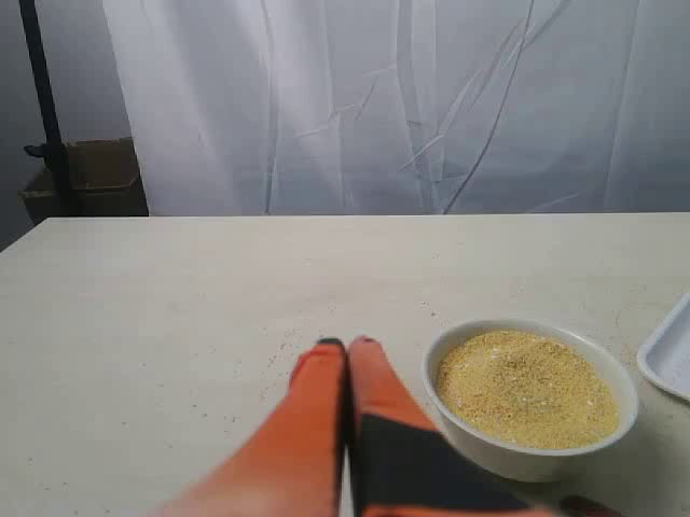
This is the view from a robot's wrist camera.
Is the grain neither left of the centre nor in the exact middle of the photo? yes
Suppose a check flags an error unless the grain sits right of the gripper from the camera's view. Would the check pass? yes
